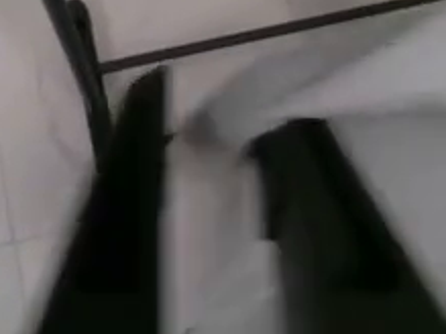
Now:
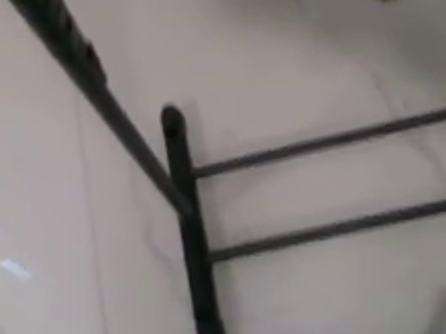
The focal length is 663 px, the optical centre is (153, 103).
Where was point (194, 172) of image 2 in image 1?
[100, 66]
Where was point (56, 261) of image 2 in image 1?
out of view
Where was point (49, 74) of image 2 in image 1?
out of view
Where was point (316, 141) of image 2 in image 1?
[222, 38]
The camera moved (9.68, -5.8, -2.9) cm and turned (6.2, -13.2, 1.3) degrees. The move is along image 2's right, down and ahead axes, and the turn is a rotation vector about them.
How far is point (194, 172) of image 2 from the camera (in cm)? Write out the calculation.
In image 1: (100, 66)
Lens distortion: small
Without the rotation = (100, 66) rotated by (-6.2, 13.2, -1.3) degrees = (254, 138)
Disparity in x = 254 - 194 = 60 px
Pixels from centre = 254 - 153 = 101 px
Depth = (focal length · move right - pixels from centre · move ahead) / disparity = (663 · 9.68 - 101 · (-2.9)) / 60 = (6417.84 - (-292.9)) / 60 = 6710.74 / 60 = 111.8 cm
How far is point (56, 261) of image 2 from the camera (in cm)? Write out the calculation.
In image 1: out of view, so can't triangulate
Depth ≈ 111.3 cm
